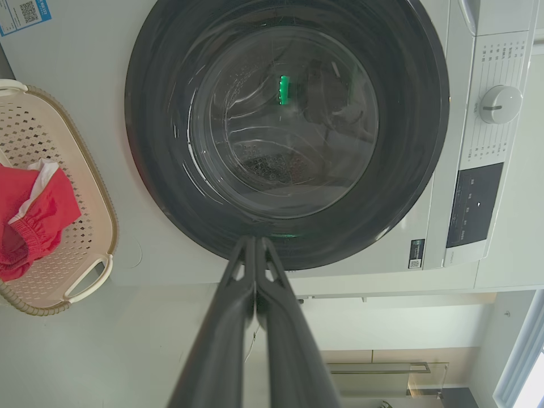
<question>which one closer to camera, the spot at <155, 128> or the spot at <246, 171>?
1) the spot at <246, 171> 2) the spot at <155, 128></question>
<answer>2) the spot at <155, 128></answer>
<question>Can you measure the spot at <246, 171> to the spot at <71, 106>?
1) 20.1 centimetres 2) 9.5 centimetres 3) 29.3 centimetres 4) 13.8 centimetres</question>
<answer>3) 29.3 centimetres</answer>
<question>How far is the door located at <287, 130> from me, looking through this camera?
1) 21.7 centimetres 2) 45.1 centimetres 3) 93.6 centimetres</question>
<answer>2) 45.1 centimetres</answer>
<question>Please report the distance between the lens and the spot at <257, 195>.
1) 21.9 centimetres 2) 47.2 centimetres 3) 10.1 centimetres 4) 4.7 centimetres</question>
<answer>2) 47.2 centimetres</answer>
